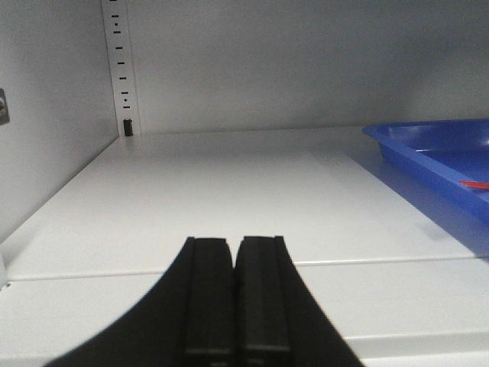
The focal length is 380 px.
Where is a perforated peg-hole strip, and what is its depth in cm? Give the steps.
Location: (121, 69)
Endpoints: (110, 68), (132, 66)
Span in the image = √((132 - 110)² + (68 - 66)²) = 22 px
Actual span ≈ 3.0 cm
Distance from the camera = focal length · actual span / span in the image = 380 · 3.0 / 22 = 51.8 cm
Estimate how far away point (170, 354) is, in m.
0.064
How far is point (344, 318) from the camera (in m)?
0.172
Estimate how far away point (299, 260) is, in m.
0.220
